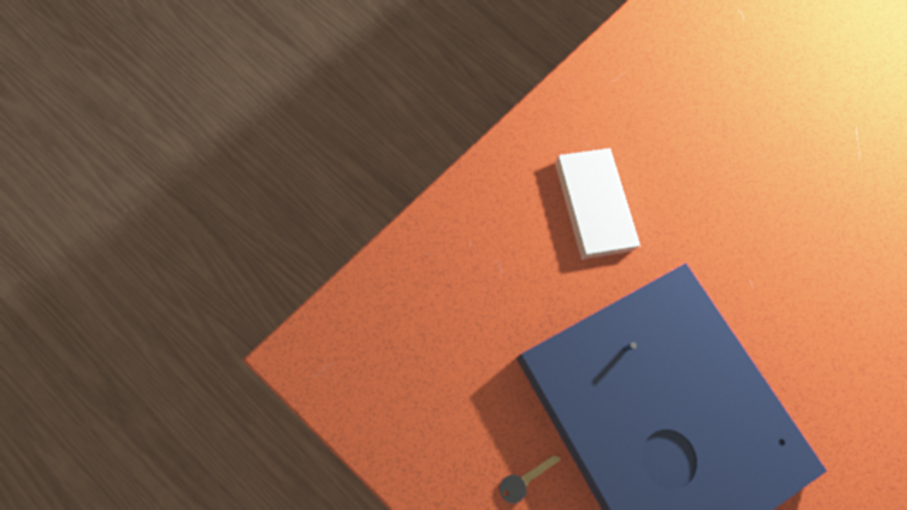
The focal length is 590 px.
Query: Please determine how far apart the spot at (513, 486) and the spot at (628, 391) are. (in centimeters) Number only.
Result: 11.0
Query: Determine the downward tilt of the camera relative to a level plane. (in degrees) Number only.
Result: 70
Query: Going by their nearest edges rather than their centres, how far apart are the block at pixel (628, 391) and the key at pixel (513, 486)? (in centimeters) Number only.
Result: 0.9
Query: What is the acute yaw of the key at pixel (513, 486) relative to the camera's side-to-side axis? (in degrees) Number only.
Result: 39
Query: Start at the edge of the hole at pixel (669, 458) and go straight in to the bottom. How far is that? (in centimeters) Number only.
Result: 0.4
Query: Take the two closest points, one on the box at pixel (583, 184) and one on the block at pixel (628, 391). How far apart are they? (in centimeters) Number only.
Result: 3.0
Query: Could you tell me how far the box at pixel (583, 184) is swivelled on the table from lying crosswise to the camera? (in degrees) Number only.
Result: 79
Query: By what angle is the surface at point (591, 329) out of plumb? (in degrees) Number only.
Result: 90
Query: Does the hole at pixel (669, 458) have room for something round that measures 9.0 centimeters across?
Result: no
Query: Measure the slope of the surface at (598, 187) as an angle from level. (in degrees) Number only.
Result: 0
